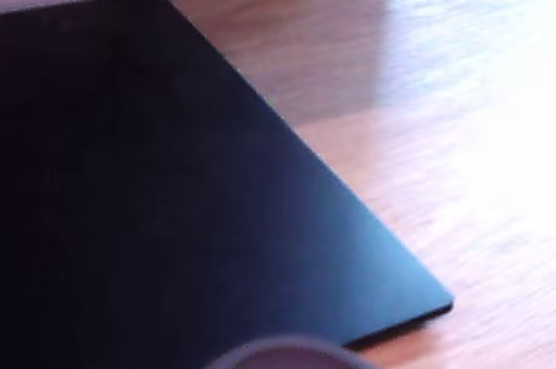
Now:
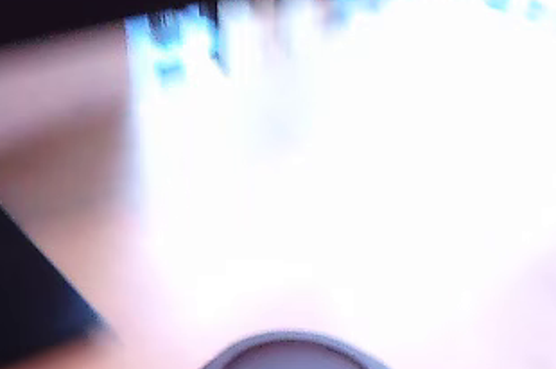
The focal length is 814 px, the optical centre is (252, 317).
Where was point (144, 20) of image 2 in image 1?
out of view
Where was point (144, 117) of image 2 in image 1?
out of view
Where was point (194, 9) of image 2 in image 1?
out of view
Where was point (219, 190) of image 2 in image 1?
out of view
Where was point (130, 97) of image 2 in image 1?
out of view
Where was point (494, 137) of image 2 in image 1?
out of view
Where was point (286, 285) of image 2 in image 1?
out of view
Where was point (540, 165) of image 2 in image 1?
out of view
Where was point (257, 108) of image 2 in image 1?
out of view
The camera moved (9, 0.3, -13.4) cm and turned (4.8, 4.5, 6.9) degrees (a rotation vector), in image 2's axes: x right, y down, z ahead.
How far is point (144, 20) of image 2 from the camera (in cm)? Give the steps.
In image 1: out of view, so can't triangulate
Estimated depth ≈ 30.5 cm
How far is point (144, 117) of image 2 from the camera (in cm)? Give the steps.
In image 1: out of view, so can't triangulate
Estimated depth ≈ 49.1 cm
